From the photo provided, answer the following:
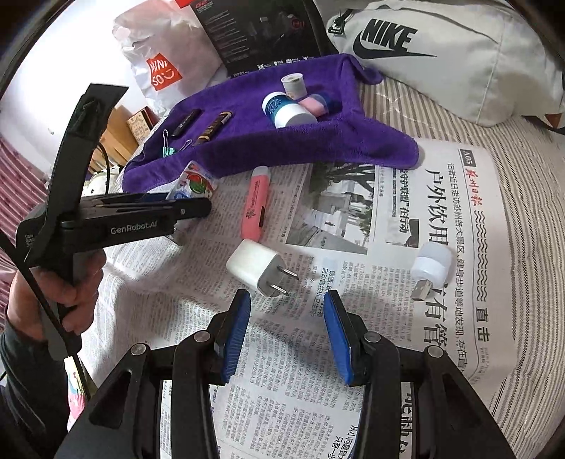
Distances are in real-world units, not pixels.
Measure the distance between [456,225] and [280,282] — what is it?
0.13 m

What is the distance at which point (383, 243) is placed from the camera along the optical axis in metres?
0.14

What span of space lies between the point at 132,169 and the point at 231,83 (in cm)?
22.1

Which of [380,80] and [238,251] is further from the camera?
[380,80]

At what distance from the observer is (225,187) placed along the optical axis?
0.21m

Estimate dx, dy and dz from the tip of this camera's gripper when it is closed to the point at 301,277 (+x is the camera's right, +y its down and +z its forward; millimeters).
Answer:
(8, -11, 15)

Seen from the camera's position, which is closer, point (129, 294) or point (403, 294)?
point (403, 294)

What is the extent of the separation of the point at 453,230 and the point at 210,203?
0.683 feet

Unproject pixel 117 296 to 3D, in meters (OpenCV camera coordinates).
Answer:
(-0.190, 0.063, 0.182)

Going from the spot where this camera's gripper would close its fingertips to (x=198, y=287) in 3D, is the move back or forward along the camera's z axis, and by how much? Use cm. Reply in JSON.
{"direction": "forward", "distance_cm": 3.3}

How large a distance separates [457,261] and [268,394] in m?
0.15

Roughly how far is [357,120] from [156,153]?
0.32 m

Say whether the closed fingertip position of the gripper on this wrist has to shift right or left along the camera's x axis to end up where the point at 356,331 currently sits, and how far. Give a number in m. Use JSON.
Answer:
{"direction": "right", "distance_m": 0.028}

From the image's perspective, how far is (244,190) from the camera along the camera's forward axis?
0.20 m

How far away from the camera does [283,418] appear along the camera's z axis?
101mm

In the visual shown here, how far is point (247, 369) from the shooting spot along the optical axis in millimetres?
121

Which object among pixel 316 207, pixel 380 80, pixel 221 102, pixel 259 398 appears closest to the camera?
pixel 259 398

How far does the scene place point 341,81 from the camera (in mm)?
211

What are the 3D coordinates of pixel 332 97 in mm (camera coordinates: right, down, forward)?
(56, -180, 228)

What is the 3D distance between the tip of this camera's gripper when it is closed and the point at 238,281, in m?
0.05

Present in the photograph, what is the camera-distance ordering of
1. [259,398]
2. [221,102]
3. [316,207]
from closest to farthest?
1. [259,398]
2. [316,207]
3. [221,102]

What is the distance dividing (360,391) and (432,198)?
0.463ft

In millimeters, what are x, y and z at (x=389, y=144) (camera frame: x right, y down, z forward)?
(80, -75, 145)

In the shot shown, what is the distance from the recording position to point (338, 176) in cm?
17.4

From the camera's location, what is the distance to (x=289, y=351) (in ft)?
0.39

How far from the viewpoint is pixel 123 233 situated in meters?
0.11

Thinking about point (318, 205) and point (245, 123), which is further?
point (245, 123)
